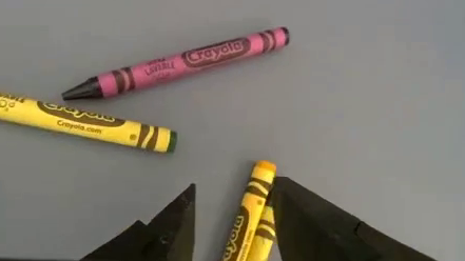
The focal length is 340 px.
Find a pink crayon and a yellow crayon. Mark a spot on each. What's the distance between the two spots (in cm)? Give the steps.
Pink crayon: pixel (182, 61), depth ≈ 12.7 cm
Yellow crayon: pixel (239, 246), depth ≈ 12.7 cm
Gap across the image ≈ 7.2 cm
Depth gap = 12.7 − 12.7 = 0.0 cm
Straight-line distance = √(gap across the image² + depth gap²) = √(7.2² + 0.0²) = 7.2 cm
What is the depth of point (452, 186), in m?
0.17
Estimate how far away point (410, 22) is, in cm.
17.2
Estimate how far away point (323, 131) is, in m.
0.15
